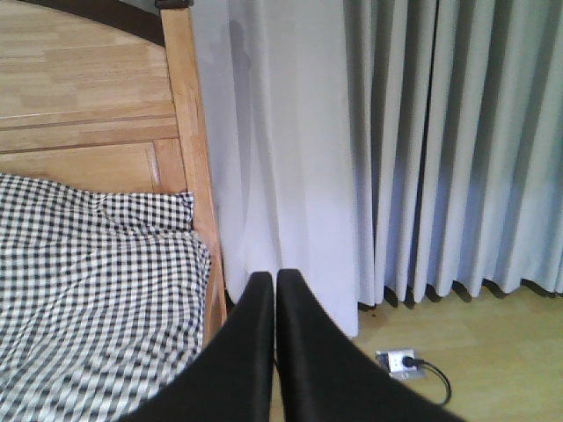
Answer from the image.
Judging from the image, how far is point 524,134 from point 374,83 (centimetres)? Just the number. 54.9
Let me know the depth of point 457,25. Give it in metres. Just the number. 1.272
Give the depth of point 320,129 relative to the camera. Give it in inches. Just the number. 45.3
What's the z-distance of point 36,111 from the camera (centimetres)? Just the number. 101.6
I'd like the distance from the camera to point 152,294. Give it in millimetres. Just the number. 824
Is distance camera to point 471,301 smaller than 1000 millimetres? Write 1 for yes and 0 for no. 0
